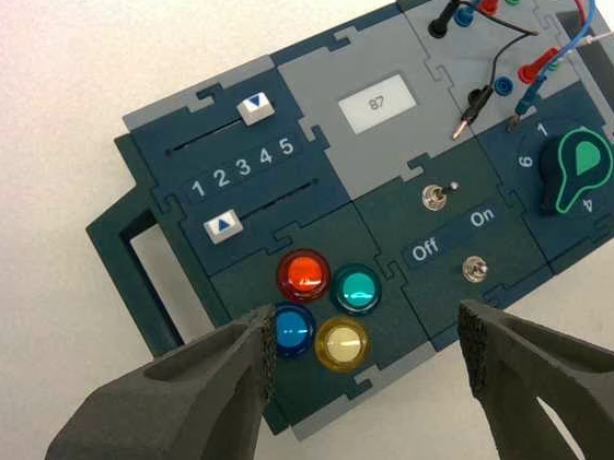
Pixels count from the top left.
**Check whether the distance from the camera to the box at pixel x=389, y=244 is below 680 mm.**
Yes.

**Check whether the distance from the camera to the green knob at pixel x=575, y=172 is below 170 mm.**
No.

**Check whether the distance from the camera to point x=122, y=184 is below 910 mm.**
Yes.

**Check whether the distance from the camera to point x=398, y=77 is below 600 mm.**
Yes.

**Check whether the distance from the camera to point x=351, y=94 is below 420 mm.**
Yes.

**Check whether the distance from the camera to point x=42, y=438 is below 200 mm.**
No.

